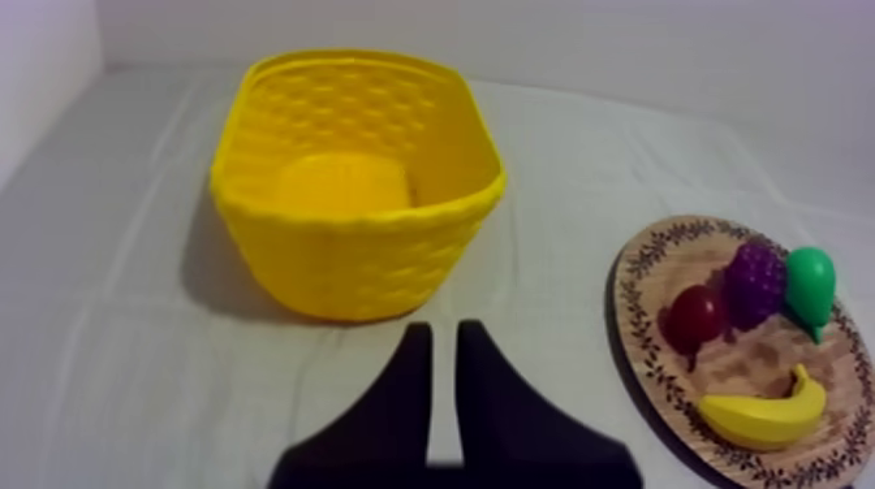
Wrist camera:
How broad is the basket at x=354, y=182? The basket at x=354, y=182 has a width of 18.3 cm.
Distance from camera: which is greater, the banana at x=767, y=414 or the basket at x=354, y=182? In terms of distance to the camera, between the banana at x=767, y=414 and the basket at x=354, y=182 the larger belongs to the basket.
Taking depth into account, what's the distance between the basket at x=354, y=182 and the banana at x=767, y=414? The vector from the basket at x=354, y=182 to the banana at x=767, y=414 has a length of 40.7 cm.
